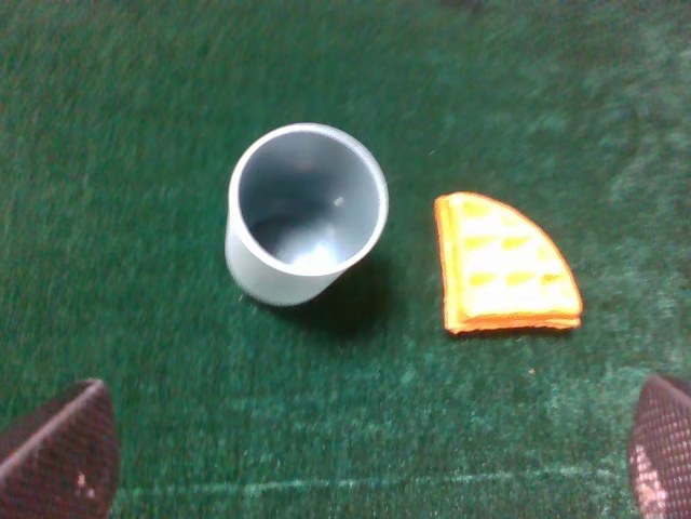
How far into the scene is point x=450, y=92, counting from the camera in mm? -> Approx. 446 millimetres.
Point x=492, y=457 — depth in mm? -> Approx. 396 millimetres.
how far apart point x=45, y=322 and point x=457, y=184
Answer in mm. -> Approx. 260 millimetres.
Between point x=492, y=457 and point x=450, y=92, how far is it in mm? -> Approx. 238 millimetres.
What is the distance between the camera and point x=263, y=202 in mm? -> Approx. 371 millimetres.
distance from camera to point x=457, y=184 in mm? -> Approx. 433 millimetres.
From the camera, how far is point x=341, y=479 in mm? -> Approx. 372 millimetres.
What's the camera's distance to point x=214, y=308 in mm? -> Approx. 378 millimetres.
